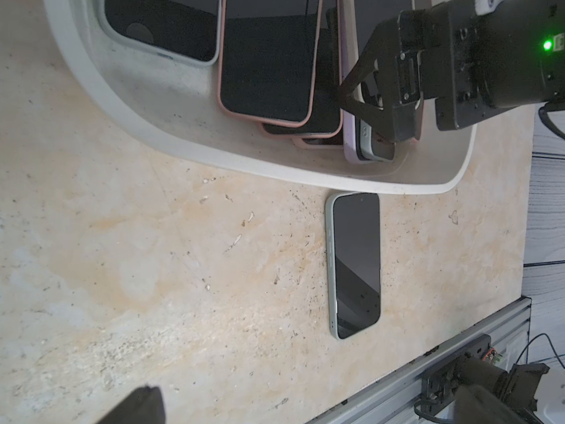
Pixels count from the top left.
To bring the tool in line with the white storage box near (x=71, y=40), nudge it left.
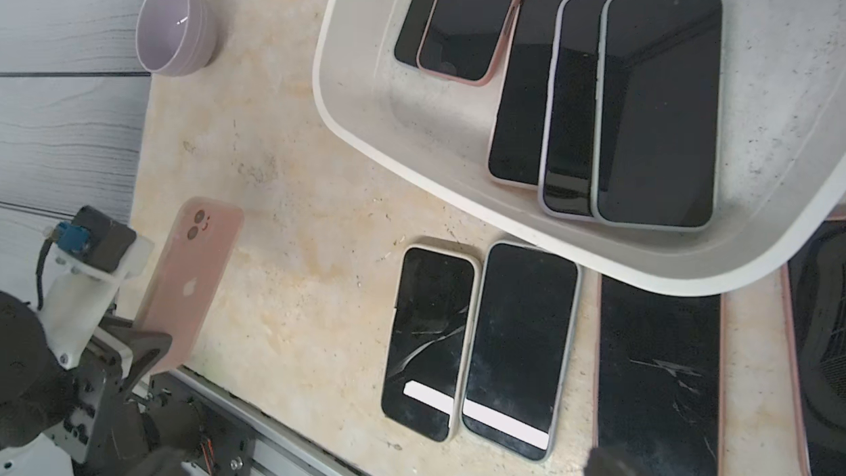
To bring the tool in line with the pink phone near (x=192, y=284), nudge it left.
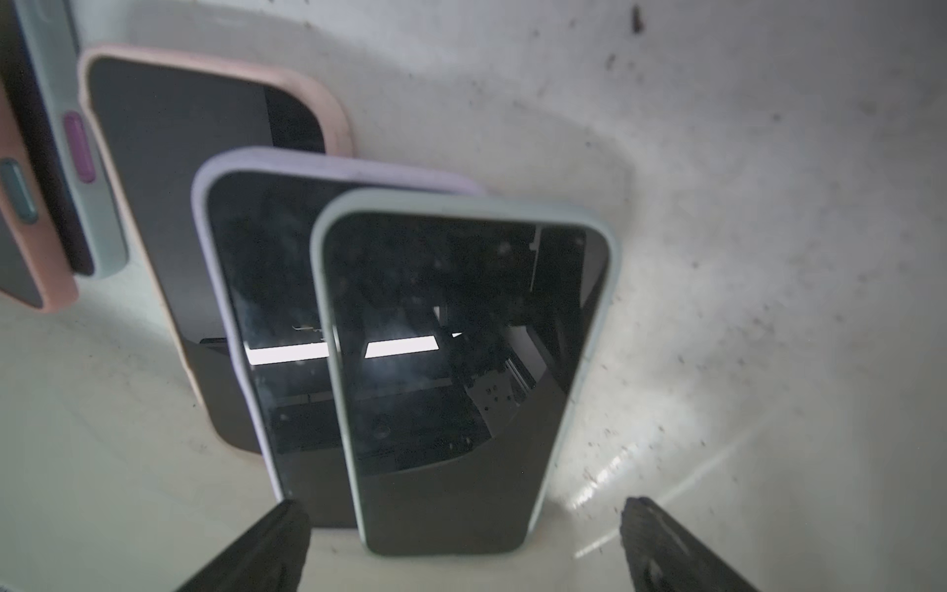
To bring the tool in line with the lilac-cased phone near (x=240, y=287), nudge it left.
